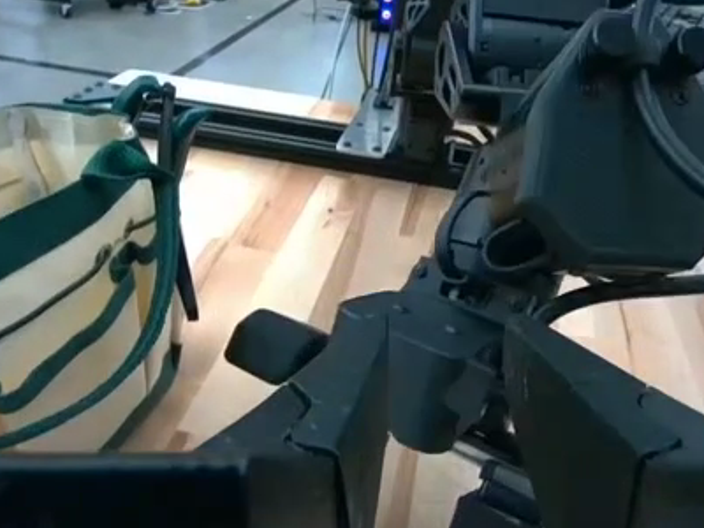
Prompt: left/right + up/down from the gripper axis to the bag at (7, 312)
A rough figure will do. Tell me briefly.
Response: Shift 149 mm to the left and 38 mm down.

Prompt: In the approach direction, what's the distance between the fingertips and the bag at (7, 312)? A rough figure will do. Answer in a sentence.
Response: The remaining forward travel before the fingers are even with the bag is 82 mm.

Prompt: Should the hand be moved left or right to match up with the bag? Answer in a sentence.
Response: For alignment with the bag, the direction of travel is left.

